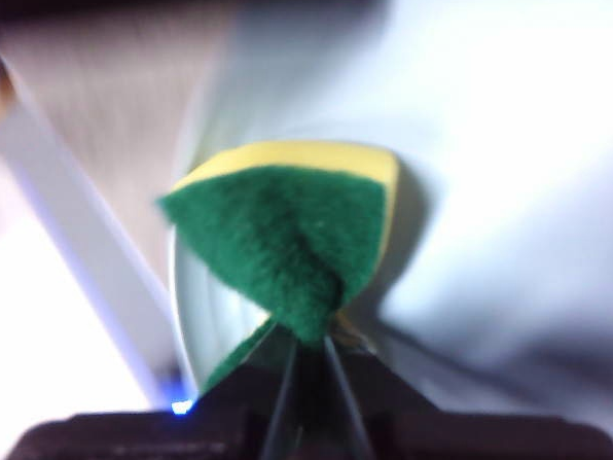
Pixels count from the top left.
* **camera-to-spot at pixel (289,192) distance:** 13.4 cm
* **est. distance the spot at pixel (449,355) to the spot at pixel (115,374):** 24.3 cm
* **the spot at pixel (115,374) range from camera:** 31.5 cm
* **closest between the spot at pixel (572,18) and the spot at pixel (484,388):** the spot at pixel (572,18)
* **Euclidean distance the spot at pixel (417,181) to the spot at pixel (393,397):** 8.4 cm
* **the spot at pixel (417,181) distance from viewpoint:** 15.1 cm
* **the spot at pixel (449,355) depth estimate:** 16.0 cm
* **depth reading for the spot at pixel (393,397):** 8.4 cm
